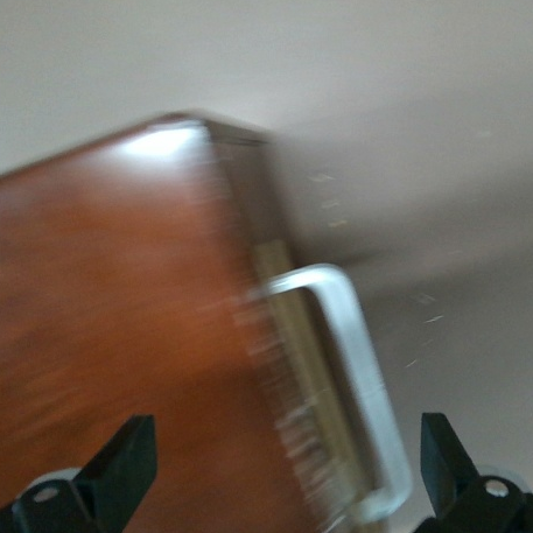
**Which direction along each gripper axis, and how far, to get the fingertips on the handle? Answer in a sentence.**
To land the fingertips on the handle, translate the gripper 1.6 cm to the right, 4.2 cm up and 9.3 cm forward.

